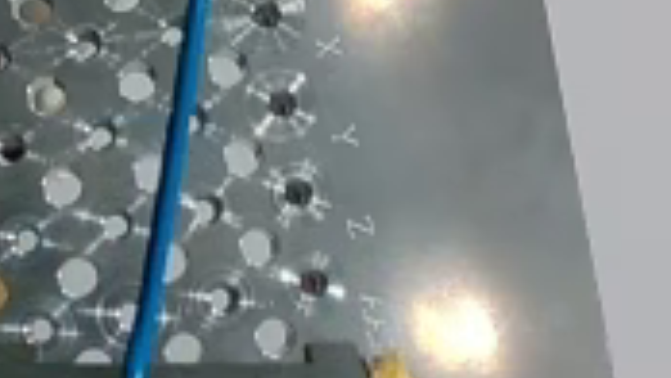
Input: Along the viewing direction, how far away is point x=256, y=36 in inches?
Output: 10.1 inches.
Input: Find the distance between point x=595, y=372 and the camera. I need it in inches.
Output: 10.5 inches.
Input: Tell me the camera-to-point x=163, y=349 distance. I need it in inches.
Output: 9.7 inches.
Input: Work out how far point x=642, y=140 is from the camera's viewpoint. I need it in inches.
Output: 11.2 inches.
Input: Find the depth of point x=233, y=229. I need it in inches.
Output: 9.9 inches.
